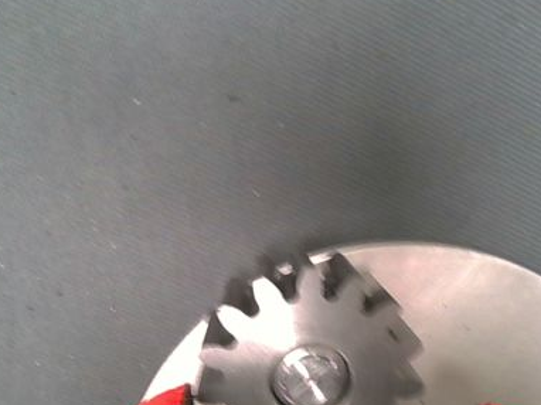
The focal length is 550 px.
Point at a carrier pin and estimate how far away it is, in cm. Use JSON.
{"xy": [312, 377], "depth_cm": 9.5}
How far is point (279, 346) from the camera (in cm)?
9.3
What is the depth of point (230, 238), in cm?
12.5
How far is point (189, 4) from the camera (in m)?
0.113
